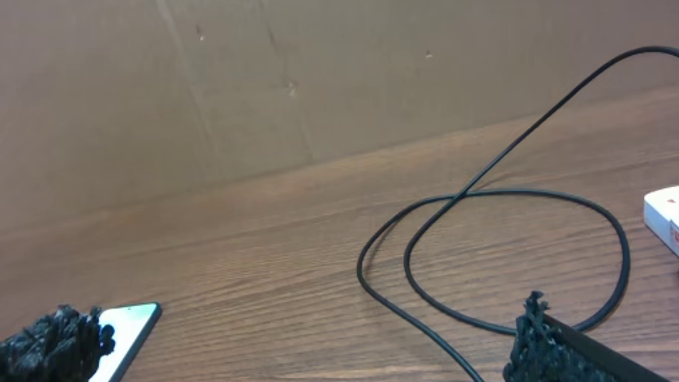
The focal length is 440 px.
Looking down the gripper's axis, how far ahead of the tips is the phone (centimetres)? Return JSON.
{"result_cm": 25.8}
Tell me the sideways distance I'd have to cover to line up with the phone. In centimetres, please. Return JSON. Count left as positive.
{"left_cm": 17.8}
